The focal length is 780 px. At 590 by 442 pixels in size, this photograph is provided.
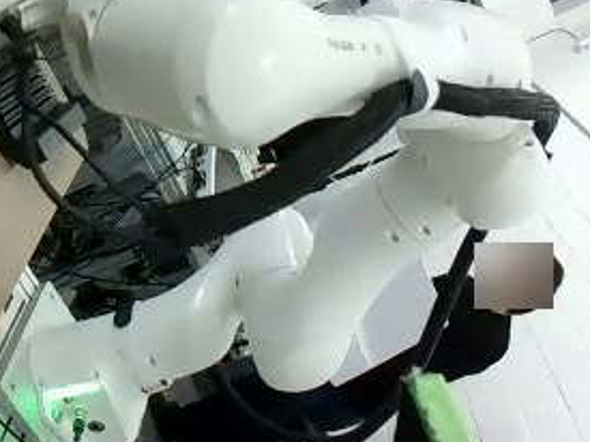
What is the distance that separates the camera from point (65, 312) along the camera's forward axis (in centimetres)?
108.3

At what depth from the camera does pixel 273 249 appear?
0.937m

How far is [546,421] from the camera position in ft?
7.810

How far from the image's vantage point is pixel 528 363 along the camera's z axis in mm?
2608

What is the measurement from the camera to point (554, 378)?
8.200 ft

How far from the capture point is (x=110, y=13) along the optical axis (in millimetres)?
404

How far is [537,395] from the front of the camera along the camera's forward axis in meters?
2.482

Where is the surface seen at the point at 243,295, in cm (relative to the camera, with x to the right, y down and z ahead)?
(-6.3, 9.3, 96.5)

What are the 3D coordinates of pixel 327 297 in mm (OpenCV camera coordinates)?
(38, 89, 900)

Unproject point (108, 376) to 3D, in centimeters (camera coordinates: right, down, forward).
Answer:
(-23.1, 19.9, 94.6)

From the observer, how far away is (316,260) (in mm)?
895

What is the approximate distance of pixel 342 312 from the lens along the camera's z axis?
35.76 inches
